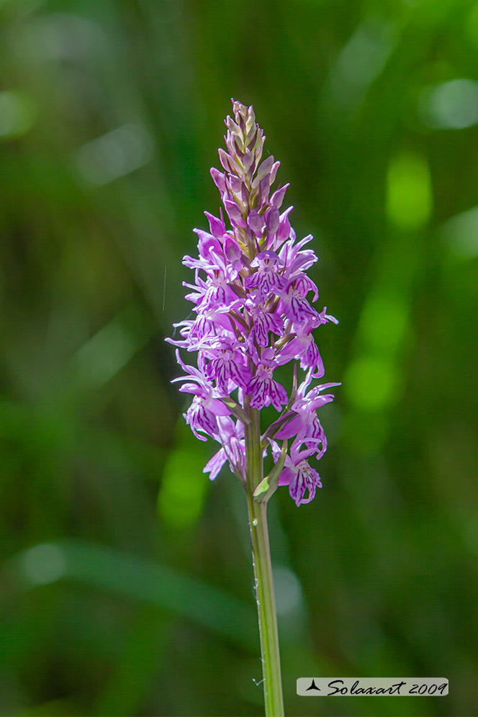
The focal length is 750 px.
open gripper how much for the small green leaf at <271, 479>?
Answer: 0.3 cm
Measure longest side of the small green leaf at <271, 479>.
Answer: 1.4 cm
